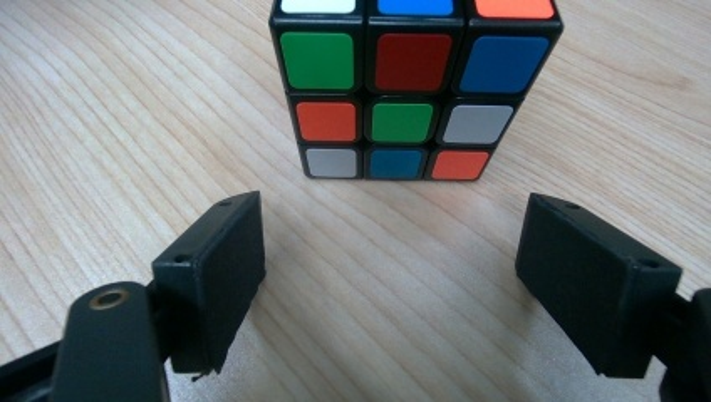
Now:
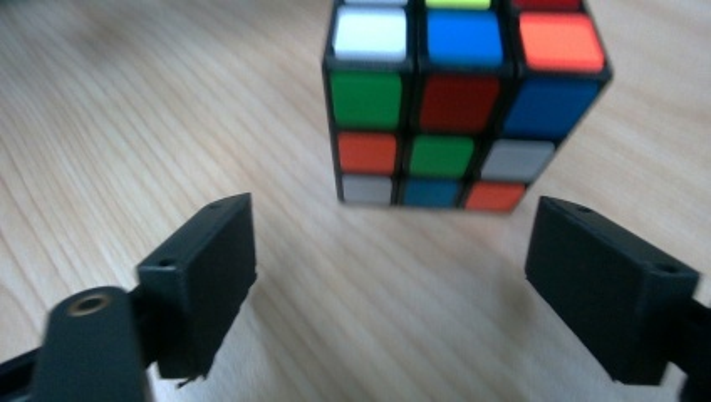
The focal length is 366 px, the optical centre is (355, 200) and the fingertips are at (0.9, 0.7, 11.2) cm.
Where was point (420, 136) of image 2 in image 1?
[378, 100]
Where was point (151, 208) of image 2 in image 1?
[113, 191]
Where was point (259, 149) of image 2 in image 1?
[222, 127]
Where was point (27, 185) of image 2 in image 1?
out of view
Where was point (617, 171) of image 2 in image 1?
[579, 136]
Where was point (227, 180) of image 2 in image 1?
[190, 158]
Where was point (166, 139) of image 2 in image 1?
[126, 121]
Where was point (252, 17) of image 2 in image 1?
out of view
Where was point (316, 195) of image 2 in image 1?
[282, 171]
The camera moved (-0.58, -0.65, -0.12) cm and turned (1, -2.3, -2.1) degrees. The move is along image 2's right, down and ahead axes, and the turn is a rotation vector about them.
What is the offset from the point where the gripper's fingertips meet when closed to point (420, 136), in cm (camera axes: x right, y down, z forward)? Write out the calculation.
Same point in image 1: (378, 100)
Lens distortion: small
With the camera's turn undone = (378, 100) rotated by (-1, 2.3, 2.1) degrees = (396, 108)
Shift in y = 108 - 136 = -28 px
Pixels from centre = 108 - 200 = -92 px
Depth = (focal length * move down - pixels from centre * move ahead) / shift = (366 * (-0.65) - (-92) * (-0.12)) / (-28) = (-237.9 - 11.04) / (-28) = -248.94 / (-28) = 8.9 cm
Right of the camera = (x - centre x) * depth / focal length = (420 - 355) * 8.9 / 366 = 1.6 cm
Down from the camera = (y - centre y) * depth / focal length = (136 - 200) * 8.9 / 366 = -1.6 cm
Offset = (right, down, depth) - fingertips = (1.6, -1.6, 8.9) - (0.9, 0.7, 11.2) = (0.7, -2.3, -2.3) cm
Would closing now pinch that exact spot? no
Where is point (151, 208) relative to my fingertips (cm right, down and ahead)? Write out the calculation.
Same point in image 1: (113, 191)
Lens distortion: small
With the camera's turn undone = (113, 191) rotated by (-1, 2.3, 2.1) degrees = (134, 189)
Shift in y = 189 - 208 = -19 px
Pixels from centre = 189 - 200 = -11 px
Depth = (focal length * move down - pixels from centre * move ahead) / shift = (366 * (-0.65) - (-11) * (-0.12)) / (-19) = (-237.9 - 1.32) / (-19) = -239.22 / (-19) = 12.6 cm
Right of the camera = (x - centre x) * depth / focal length = (151 - 355) * 12.6 / 366 = -7.0 cm
Down from the camera = (y - centre y) * depth / focal length = (208 - 200) * 12.6 / 366 = 0.3 cm
Offset = (right, down, depth) - fingertips = (-7.0, 0.3, 12.6) - (0.9, 0.7, 11.2) = (-7.9, -0.4, 1.4) cm
Would closing now pinch that exact spot? no
